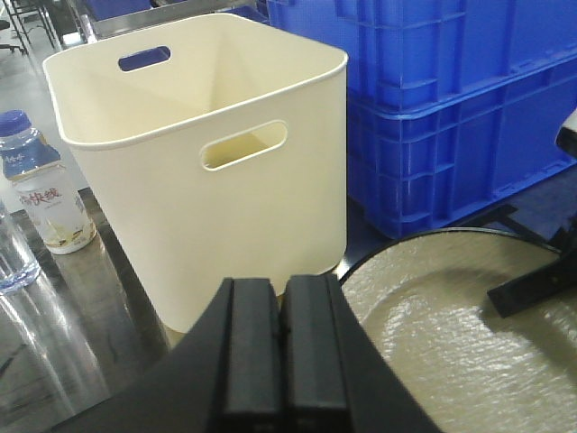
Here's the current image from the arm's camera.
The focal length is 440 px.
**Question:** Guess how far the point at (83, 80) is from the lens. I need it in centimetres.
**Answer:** 58.1 cm

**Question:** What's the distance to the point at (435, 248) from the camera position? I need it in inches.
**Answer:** 13.5 in

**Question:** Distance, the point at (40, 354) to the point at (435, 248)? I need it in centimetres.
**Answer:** 40.7 cm

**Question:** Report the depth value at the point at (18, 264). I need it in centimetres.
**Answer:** 55.5 cm

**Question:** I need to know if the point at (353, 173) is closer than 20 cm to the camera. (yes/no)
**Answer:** No

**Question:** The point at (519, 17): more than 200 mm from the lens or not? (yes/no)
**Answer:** Yes

